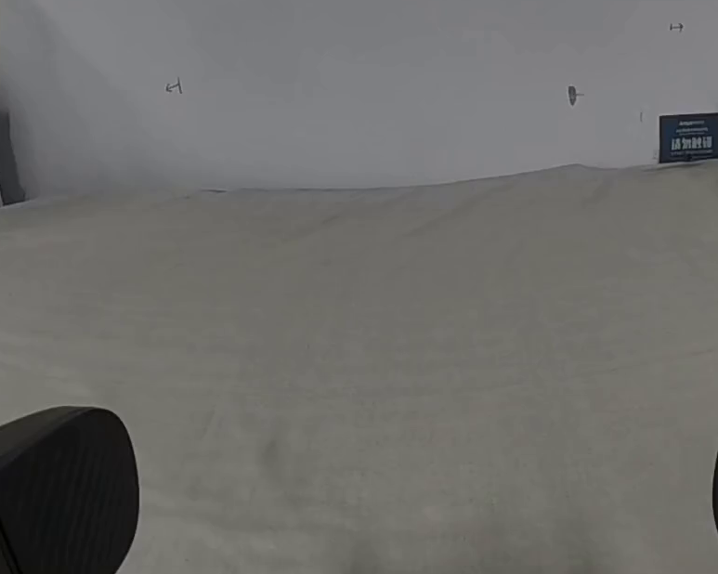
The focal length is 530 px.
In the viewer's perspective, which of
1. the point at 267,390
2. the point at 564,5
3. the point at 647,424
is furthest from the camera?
the point at 564,5

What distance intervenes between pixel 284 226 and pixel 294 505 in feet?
2.068

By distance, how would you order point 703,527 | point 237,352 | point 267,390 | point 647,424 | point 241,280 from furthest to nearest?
point 241,280
point 237,352
point 267,390
point 647,424
point 703,527

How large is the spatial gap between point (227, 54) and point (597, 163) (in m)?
0.942

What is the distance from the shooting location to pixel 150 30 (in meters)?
1.172

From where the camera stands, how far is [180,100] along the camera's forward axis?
124.0cm

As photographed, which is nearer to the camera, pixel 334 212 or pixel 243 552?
pixel 243 552

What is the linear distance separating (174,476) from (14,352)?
325 millimetres

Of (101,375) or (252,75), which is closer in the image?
(101,375)

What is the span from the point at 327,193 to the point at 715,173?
2.789 ft

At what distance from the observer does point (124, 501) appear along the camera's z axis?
8.9 centimetres

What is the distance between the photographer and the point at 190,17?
1.142 metres

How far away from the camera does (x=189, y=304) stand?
27.23 inches

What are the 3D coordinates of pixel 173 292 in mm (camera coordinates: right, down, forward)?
(-260, 16, 724)

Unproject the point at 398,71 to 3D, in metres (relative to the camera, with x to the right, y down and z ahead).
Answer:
(0.084, -0.486, 1.124)

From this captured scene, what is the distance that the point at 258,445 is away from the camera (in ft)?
1.474

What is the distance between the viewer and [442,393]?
488 mm

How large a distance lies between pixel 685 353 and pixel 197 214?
0.915 meters

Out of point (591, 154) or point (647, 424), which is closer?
point (647, 424)

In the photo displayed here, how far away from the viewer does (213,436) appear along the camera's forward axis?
0.461 meters

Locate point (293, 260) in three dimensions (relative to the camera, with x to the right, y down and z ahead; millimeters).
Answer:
(-98, -38, 798)

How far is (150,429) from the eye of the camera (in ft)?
1.544

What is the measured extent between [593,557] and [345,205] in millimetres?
824
